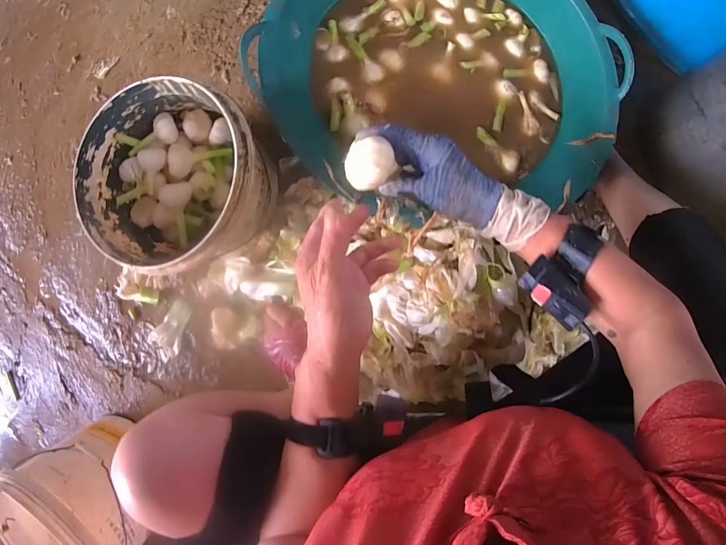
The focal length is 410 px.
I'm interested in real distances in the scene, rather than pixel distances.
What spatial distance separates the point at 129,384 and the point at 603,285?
2.663 ft

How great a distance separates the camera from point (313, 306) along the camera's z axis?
0.323 m

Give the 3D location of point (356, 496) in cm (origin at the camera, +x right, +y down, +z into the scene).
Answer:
(-0.1, 16.5, 26.5)

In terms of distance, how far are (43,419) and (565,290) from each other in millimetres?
1081

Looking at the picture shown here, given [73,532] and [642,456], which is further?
[73,532]

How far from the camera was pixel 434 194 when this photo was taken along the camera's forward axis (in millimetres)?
355

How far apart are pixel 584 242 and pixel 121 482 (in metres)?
0.455

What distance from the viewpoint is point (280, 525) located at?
29.9cm

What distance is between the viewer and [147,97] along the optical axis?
45.7cm

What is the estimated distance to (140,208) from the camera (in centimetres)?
53.9

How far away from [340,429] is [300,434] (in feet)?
0.119

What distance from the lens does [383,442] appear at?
1.115 feet

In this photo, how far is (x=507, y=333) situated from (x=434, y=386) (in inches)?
5.38

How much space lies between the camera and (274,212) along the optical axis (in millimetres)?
650

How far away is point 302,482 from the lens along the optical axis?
0.308 meters

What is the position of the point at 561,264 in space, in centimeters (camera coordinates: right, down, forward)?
(17.8, -0.7, 33.0)

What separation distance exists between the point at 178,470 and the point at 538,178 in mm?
595

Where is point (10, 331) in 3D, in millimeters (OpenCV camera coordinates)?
(-833, 140, 683)

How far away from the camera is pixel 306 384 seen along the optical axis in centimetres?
32.4
